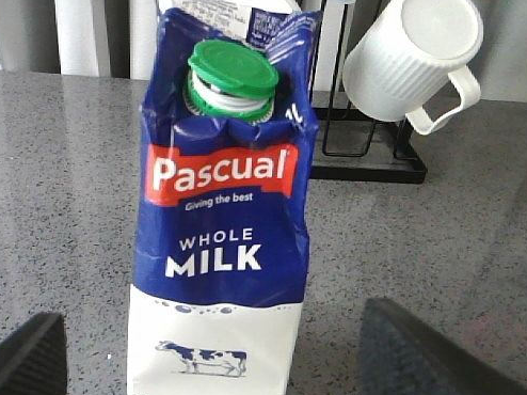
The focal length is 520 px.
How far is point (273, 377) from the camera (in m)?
0.230
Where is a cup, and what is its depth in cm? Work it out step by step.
Position in the image: (419, 45)
Edge pixels: (374, 22), (475, 101)
Size in pixels = sqrt((475 - 374)^2 + (101 - 22)^2) = 128 px
True size ≈ 9.9 cm
Distance = focal length * true size / size in pixels = 520 * 9.9 / 128 = 40.2 cm
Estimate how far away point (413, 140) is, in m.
0.572
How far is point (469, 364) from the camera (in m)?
0.081
